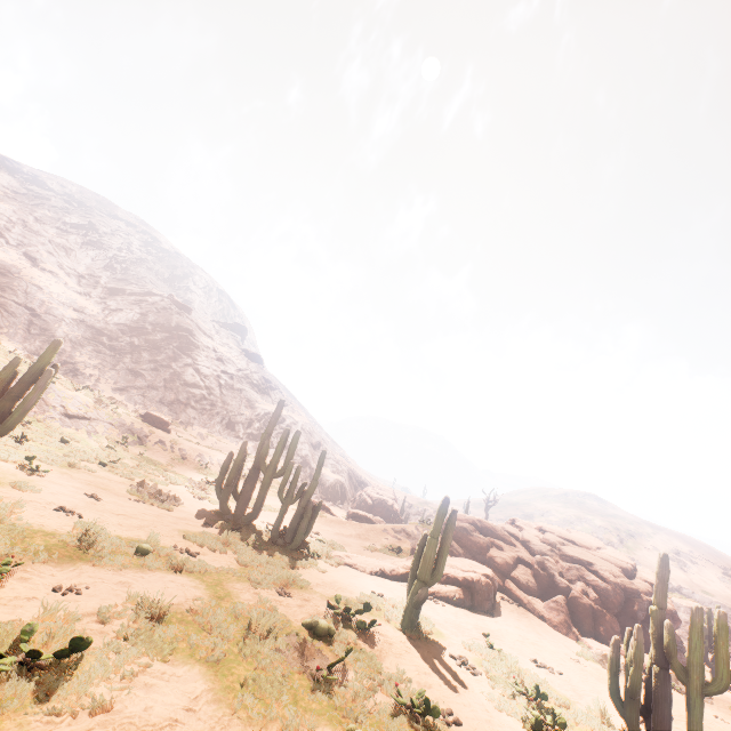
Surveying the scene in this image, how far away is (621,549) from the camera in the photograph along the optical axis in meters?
58.1

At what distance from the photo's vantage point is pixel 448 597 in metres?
14.4

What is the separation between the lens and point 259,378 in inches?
2343

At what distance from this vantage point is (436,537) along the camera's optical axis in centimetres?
1015

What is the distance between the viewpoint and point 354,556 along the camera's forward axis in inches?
605

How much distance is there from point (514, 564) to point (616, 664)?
12.8m

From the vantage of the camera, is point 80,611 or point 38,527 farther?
point 38,527

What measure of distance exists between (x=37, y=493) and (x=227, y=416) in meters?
37.3

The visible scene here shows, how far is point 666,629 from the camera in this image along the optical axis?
7820mm

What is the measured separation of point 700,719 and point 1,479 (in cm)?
1628

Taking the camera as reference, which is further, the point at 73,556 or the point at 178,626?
the point at 73,556

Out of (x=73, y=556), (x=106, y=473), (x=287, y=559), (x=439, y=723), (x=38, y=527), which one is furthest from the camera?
(x=106, y=473)

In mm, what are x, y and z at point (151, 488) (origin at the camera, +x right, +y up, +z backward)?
(-8620, -4942, -14711)

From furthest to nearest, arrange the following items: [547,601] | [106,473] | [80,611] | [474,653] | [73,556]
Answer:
[547,601], [106,473], [474,653], [73,556], [80,611]

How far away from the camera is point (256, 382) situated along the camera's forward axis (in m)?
57.8

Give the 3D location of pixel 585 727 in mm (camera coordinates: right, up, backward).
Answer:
(4629, -7611, -7695)

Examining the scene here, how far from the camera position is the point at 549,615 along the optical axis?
55.2 feet

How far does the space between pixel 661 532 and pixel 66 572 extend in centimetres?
8893

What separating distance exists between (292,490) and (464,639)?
7.44 meters

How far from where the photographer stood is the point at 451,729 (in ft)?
19.0

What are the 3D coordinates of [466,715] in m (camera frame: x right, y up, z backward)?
(1.77, -6.15, -6.42)

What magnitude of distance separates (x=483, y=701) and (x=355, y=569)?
7.88 meters
